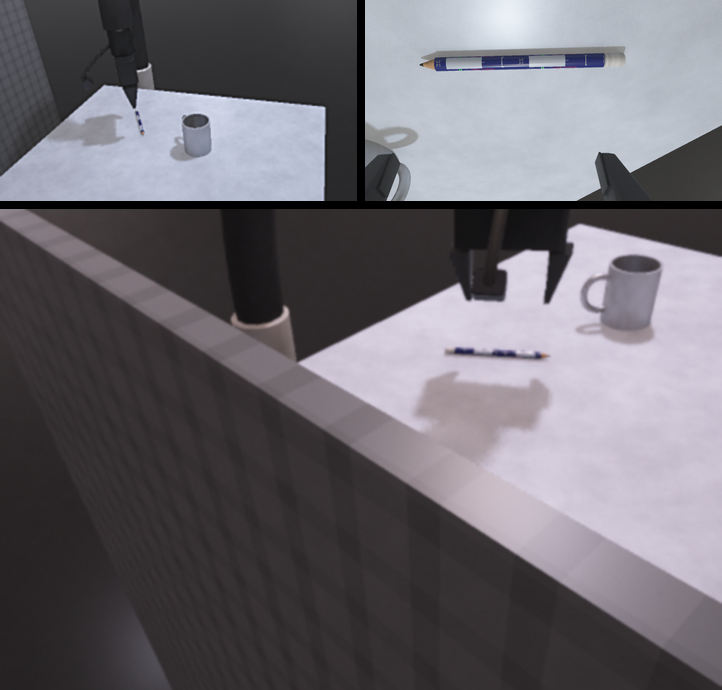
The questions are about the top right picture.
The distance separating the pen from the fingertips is 8 cm.
